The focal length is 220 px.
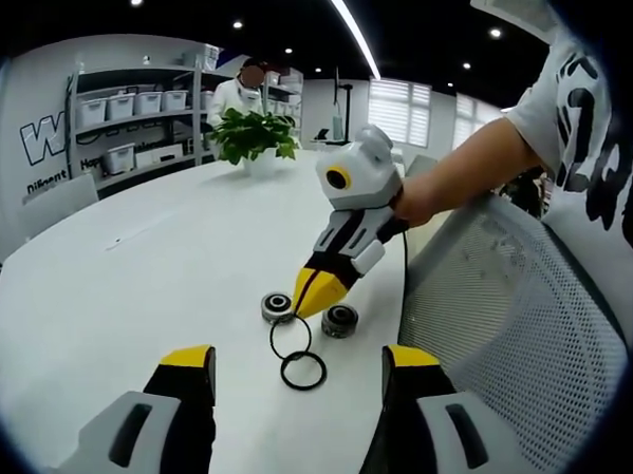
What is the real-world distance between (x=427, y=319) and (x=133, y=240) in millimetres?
587

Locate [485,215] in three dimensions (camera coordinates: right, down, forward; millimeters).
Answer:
(237, -32, 247)

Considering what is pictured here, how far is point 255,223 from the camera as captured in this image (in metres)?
0.49

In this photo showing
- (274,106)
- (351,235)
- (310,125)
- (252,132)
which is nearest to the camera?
(351,235)

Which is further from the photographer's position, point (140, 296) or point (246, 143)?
point (246, 143)

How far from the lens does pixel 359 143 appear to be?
0.21 m

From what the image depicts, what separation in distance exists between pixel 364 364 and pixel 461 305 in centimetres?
13.5

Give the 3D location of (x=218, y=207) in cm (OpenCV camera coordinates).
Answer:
(-27.1, -8.4, 57.4)

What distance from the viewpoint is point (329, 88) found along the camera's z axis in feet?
15.60

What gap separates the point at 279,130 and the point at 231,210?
0.46 meters

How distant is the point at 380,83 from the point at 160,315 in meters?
6.05

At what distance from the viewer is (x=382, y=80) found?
173.46 inches

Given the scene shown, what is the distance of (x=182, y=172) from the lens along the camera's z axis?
1.03m

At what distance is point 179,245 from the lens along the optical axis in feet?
1.26

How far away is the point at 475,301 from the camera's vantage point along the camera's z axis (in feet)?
0.66

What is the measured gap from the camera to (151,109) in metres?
1.47

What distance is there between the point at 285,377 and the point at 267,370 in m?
0.02

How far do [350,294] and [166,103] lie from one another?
2.48m

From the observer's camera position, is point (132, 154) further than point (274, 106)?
No

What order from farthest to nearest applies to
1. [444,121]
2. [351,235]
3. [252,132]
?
[444,121], [252,132], [351,235]

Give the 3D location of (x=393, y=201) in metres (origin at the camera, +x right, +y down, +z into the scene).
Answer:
(0.082, -0.038, 0.226)

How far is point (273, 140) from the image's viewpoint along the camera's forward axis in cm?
82.6

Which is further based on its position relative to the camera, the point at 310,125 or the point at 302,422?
the point at 310,125
